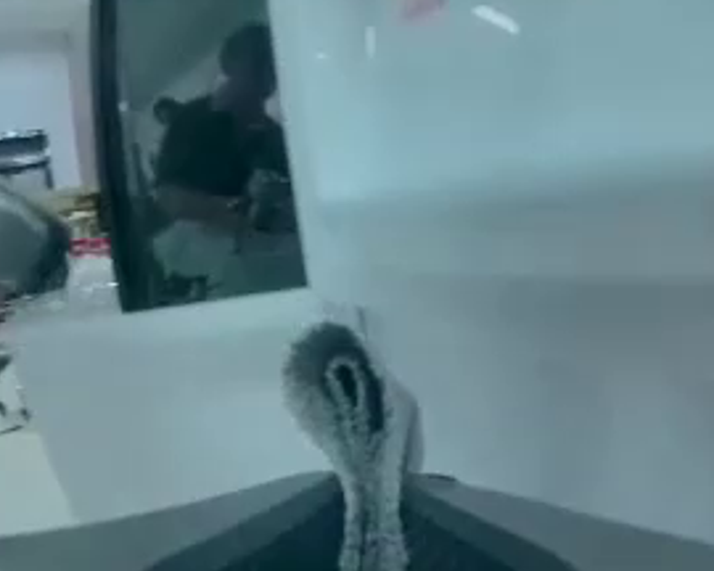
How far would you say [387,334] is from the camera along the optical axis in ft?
0.894

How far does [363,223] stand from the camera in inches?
8.30

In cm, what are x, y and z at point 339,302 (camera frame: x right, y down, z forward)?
(-1.1, 1.1, 26.3)

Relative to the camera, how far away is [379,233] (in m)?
0.211

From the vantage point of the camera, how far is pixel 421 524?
0.083 metres

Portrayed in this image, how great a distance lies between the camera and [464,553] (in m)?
0.070

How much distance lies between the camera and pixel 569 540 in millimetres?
64

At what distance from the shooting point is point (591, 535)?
0.211 ft

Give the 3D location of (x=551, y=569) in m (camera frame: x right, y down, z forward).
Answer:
(0.033, 0.050, 0.057)

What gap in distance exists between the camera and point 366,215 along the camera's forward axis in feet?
0.690

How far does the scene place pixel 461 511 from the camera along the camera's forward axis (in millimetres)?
79

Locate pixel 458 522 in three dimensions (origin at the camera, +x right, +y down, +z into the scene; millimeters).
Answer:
(21, 50, 76)
